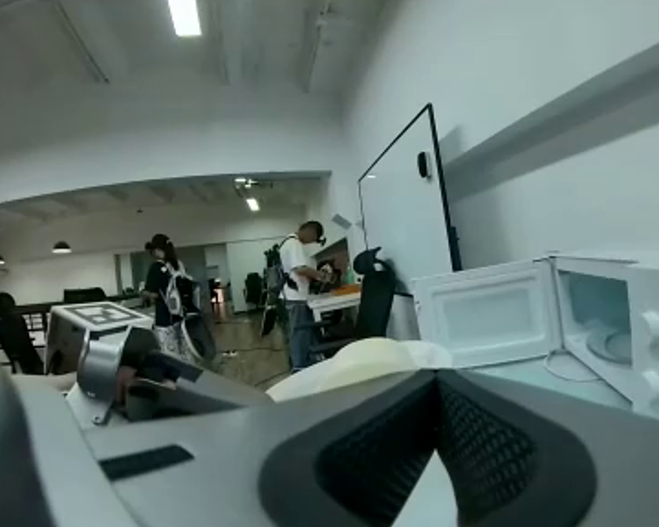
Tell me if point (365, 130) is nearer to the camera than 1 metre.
No
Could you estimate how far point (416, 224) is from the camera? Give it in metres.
1.351 metres
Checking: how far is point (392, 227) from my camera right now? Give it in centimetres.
168.0 centimetres
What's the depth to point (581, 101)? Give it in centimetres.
55.2 centimetres
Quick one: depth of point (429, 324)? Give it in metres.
0.683 metres
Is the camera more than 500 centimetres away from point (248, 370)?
No
